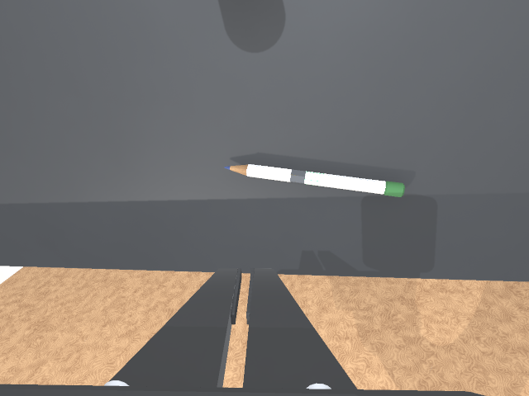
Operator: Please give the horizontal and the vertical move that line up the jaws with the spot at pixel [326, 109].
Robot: right 4.0 centimetres / up 3.4 centimetres
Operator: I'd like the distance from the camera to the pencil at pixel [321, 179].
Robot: 21.9 centimetres
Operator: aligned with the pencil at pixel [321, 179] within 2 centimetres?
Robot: no
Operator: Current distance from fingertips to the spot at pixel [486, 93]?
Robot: 16.6 centimetres
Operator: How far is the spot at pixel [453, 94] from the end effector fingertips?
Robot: 15.6 centimetres
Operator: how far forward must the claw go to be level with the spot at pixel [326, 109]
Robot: 11.6 centimetres
